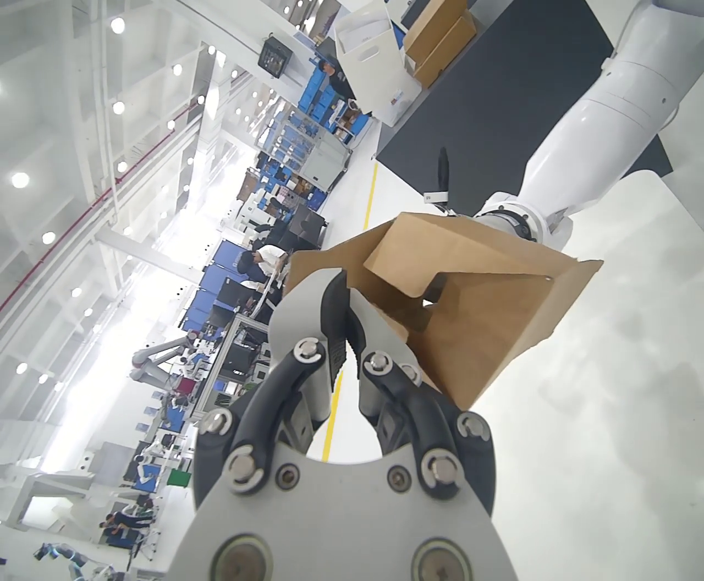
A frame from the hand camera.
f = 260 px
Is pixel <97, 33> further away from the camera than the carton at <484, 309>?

yes

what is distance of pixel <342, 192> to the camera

5.28 metres

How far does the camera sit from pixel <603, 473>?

0.32 metres

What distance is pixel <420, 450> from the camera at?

0.07 metres

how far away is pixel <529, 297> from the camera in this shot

0.11 metres

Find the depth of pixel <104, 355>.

6.34 metres

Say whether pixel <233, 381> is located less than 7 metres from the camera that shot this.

yes

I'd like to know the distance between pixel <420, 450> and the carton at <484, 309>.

0.08 metres

